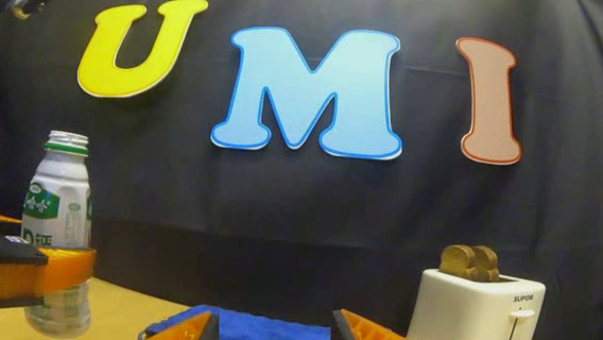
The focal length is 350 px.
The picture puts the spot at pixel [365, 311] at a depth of 24.2 in.
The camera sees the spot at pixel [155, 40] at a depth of 28.5 in.
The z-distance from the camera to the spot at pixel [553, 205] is 24.1 in.
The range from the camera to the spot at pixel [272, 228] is 25.7 in.
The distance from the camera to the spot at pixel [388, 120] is 26.6 in.
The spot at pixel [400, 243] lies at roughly 25.0 in from the camera.
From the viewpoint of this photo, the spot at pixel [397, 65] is 27.5 in away.
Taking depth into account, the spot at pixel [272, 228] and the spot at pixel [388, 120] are 13.4 in apart.
